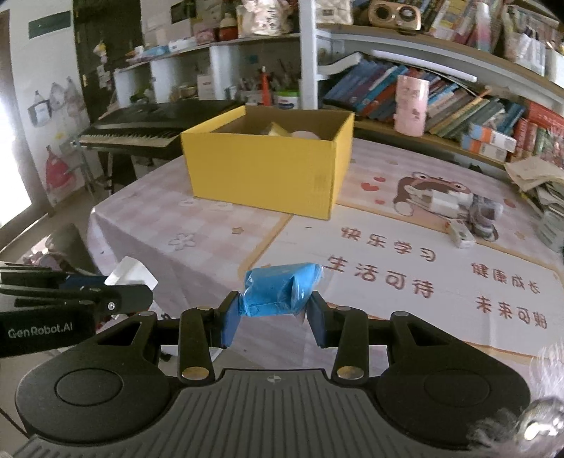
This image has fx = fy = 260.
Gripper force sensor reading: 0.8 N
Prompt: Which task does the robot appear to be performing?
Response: Moving a gripped item over a table

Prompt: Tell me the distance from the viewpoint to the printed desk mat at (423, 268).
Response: 28.6 cm

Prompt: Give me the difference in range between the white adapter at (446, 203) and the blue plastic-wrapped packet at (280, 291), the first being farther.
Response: 23.0 cm

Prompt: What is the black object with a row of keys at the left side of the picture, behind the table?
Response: An electronic keyboard

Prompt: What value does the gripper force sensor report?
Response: The gripper force sensor reports 0.8 N.

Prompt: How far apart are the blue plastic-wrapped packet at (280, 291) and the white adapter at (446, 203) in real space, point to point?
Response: 36.9 cm

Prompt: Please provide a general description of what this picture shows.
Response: A black gripper holds a blue and white wrapped item above a table covered with a patterned cloth, on which a yellow box stands in front of shelves filled with books and assorted objects.

